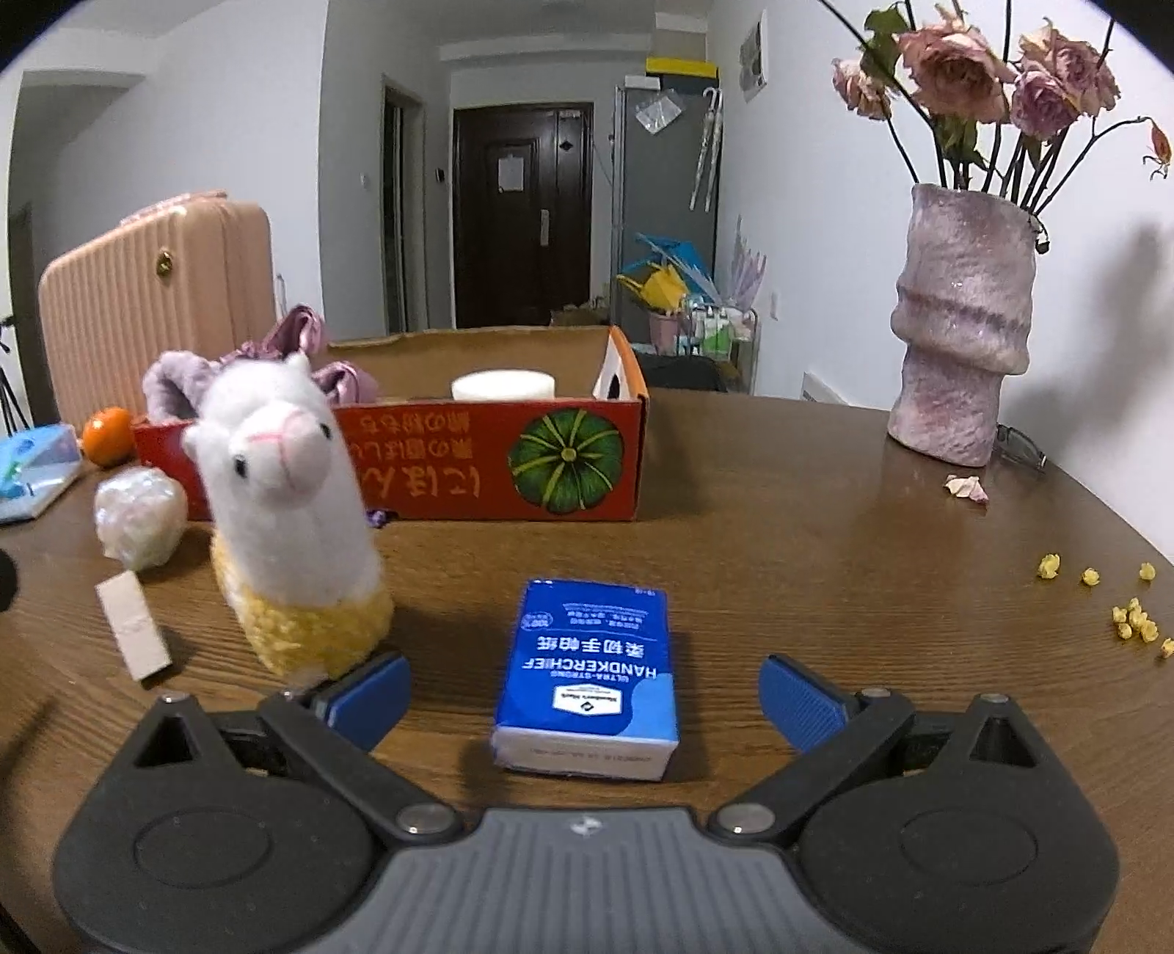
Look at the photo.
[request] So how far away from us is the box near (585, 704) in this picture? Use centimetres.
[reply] 15.2 cm
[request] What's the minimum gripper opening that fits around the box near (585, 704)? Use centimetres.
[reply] 5.1 cm
